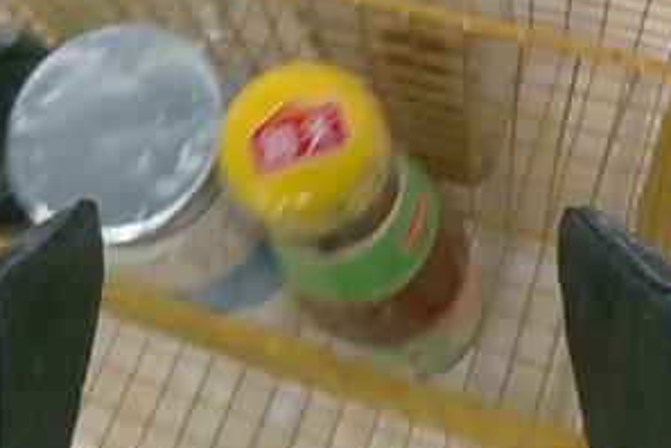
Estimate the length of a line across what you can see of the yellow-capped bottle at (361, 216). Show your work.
Physical span ≈ 3.8 cm
Endpoints: (284, 271), (424, 172)
Span in the image = sqrt((424 - 284)^2 + (271 - 172)^2) = 171 px
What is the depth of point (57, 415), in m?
0.12
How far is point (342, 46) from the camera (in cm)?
25.9
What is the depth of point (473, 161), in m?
0.36
